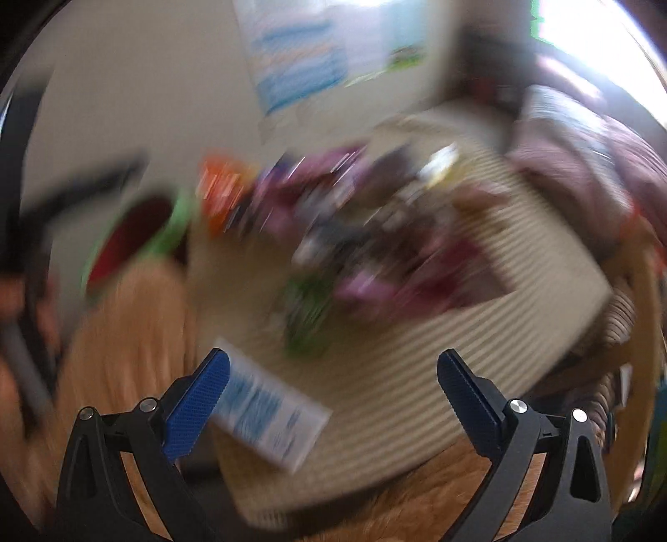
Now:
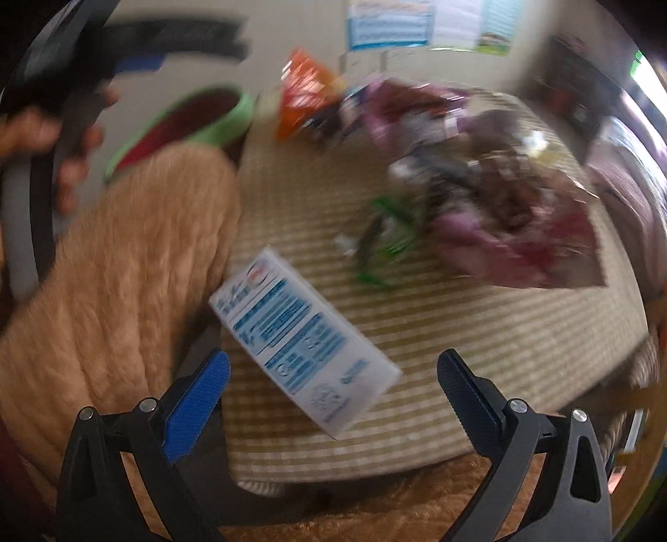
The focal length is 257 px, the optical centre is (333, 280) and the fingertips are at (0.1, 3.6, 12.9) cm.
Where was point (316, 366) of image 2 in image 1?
[268, 421]
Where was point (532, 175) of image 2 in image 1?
[420, 216]
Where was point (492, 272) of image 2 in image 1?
[400, 313]
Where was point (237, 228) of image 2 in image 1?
[196, 327]
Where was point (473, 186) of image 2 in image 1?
[370, 243]
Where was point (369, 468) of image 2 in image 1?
[336, 489]
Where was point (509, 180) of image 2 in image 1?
[395, 231]
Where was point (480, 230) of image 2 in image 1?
[378, 284]
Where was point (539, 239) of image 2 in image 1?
[436, 271]
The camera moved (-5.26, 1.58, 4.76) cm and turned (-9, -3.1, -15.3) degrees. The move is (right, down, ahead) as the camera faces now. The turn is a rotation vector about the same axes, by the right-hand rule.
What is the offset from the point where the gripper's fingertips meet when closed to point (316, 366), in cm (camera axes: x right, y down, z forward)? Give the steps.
Match in image 1: (268, 421)
Lens distortion: too large to triangulate
Estimated depth ≈ 12.4 cm
Right of the camera ≈ -0.9 cm
Down from the camera ≈ 4.4 cm
From the fingertips = (right, down, depth) - fingertips = (-0.9, 4.4, 12.4) - (0.1, 3.6, 12.9) = (-1.0, 0.8, -0.5) cm
Would the fingertips close on that exact spot? yes
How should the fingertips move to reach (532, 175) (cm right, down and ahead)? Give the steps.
Match in image 1: (420, 216)
Lens distortion: too large to triangulate
Estimated depth ≈ 14.9 cm
Right of the camera ≈ 16.2 cm
Down from the camera ≈ -8.6 cm
From the fingertips = (right, down, depth) - fingertips = (16.2, -8.6, 14.9) - (0.1, 3.6, 12.9) = (16.1, -12.2, 2.0) cm
Would the fingertips close on that exact spot? no
